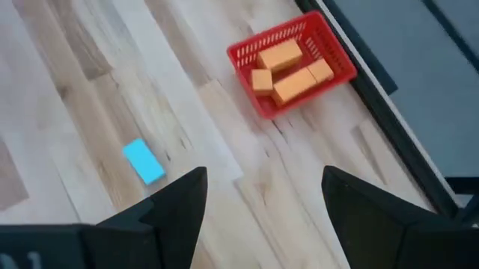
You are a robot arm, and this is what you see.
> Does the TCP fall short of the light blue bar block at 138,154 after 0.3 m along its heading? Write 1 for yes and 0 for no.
0
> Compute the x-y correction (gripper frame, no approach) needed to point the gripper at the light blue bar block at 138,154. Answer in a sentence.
Go 0.149 m left and 0.082 m down.
